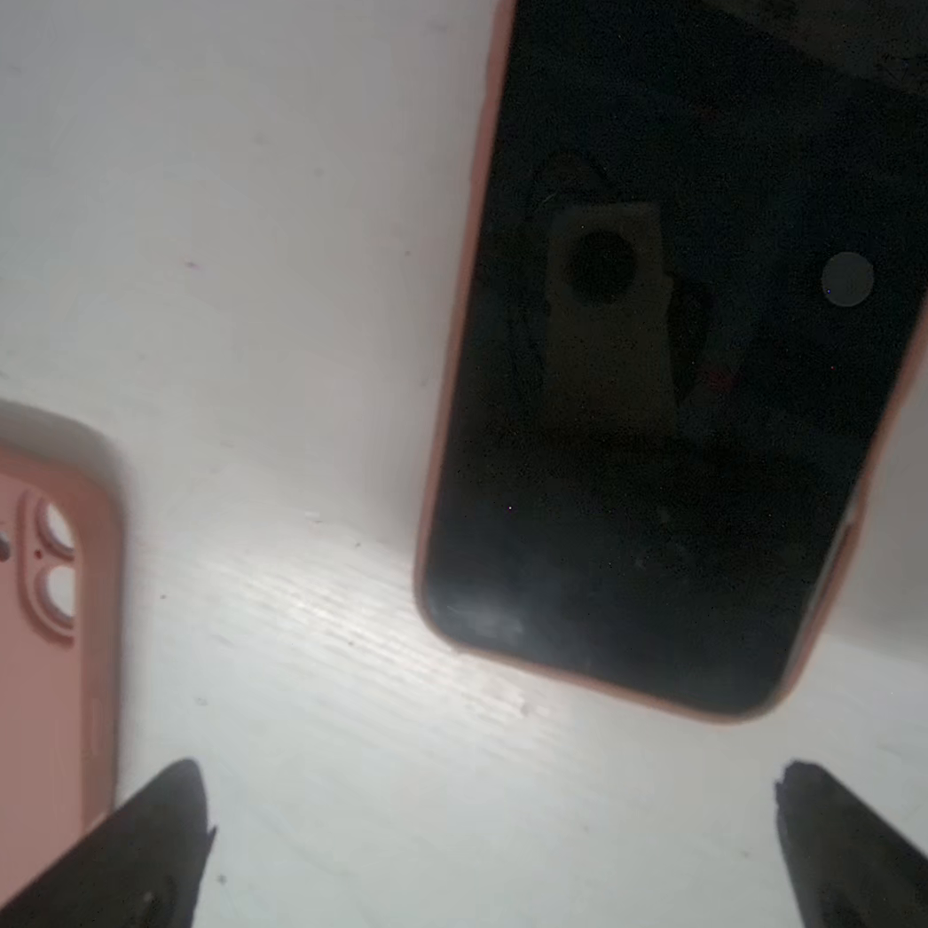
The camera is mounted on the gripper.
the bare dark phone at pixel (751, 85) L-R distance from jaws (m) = right: 0.039
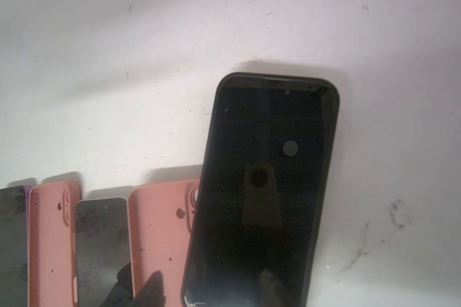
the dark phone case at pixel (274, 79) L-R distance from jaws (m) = right: 0.042
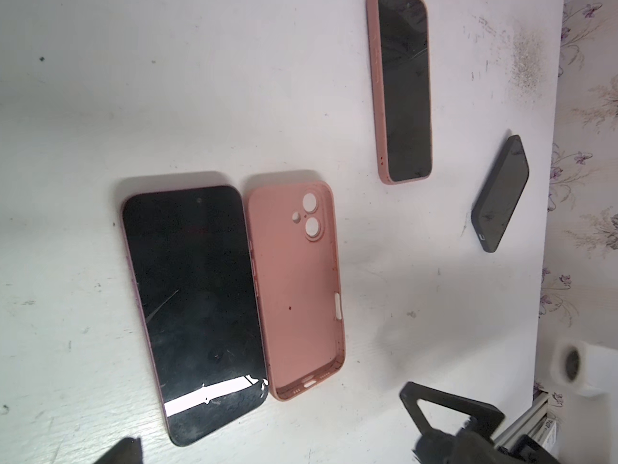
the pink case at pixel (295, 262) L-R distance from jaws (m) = left: 0.004
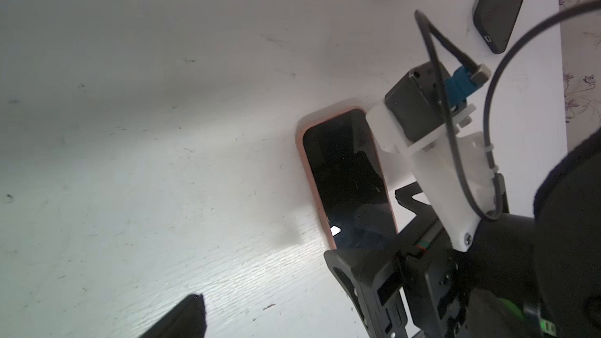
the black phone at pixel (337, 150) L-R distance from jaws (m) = left: 0.002
